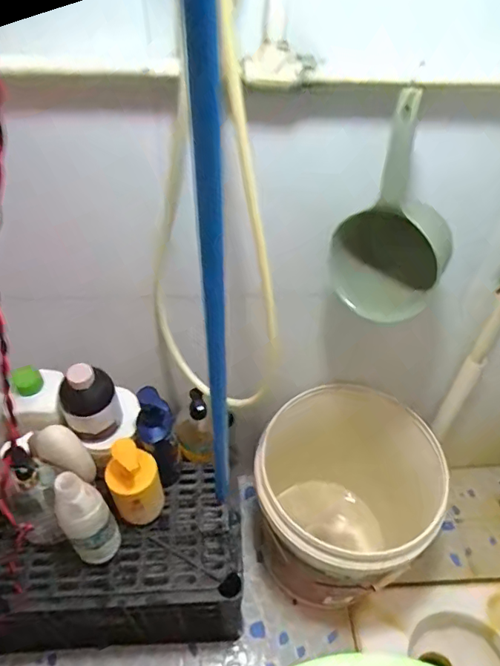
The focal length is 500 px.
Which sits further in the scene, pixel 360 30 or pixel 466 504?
pixel 466 504

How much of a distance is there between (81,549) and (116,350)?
34.2cm

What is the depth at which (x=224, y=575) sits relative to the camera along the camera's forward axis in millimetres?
773

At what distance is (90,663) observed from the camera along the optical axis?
2.966ft

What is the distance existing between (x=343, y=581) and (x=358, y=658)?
38.5cm

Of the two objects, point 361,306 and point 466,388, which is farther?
point 466,388

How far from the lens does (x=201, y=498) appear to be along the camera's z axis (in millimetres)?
865

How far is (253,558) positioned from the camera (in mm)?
1039

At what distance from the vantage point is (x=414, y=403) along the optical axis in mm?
952

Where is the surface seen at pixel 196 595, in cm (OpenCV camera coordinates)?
(-7.9, 39.1, 74.5)

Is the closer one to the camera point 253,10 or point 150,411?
point 253,10

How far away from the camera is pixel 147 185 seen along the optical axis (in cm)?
73.2

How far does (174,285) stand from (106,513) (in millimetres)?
357

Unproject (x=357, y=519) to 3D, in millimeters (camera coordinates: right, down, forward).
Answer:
(240, 415, 1115)

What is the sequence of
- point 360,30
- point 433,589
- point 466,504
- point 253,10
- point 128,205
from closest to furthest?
point 253,10 → point 360,30 → point 128,205 → point 433,589 → point 466,504

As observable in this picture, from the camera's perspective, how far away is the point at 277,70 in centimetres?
48.7

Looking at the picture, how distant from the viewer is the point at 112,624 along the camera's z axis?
0.88 m

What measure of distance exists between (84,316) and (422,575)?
853 millimetres

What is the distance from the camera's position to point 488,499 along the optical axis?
1132 millimetres

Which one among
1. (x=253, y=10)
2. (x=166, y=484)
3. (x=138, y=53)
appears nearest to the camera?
(x=253, y=10)

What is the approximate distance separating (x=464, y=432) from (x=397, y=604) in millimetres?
381

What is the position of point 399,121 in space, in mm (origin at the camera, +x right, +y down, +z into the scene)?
(145, -206, 487)

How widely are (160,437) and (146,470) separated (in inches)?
2.03
